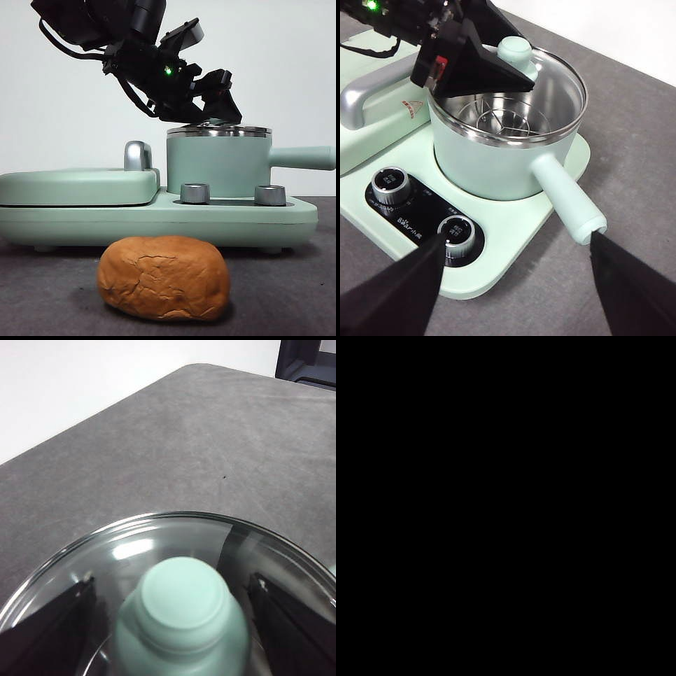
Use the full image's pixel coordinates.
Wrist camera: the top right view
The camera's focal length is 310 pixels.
Looking at this photo, what's the depth of the lid near (x=558, y=70)? No need to be exact. Reply in plain English.
The camera's distance to the lid near (x=558, y=70) comes out to 13 inches.
Quick one: point (x=664, y=255) or point (x=378, y=81), which is farther out from the camera? Reply in plain English.
As for point (x=378, y=81) and point (x=664, y=255), the farther away is point (x=664, y=255).
How far off is point (x=396, y=99) from whoever took this picture? No need to be exact. Reply in plain English.
Point (x=396, y=99) has a depth from the camera of 14 inches.
Depth-wise, which is further back, point (x=526, y=269) or point (x=614, y=75)? Reply in plain English.
Of point (x=526, y=269) and point (x=614, y=75), the one farther from the camera is point (x=614, y=75).
What's the depth to point (x=586, y=143)? No need to be exact. Reply in plain English.
The z-distance from the camera to point (x=586, y=143) is 16 inches.
distance camera point (x=351, y=269)
No need to be exact. Reply in plain English.
The image puts point (x=351, y=269) at a depth of 13 inches.
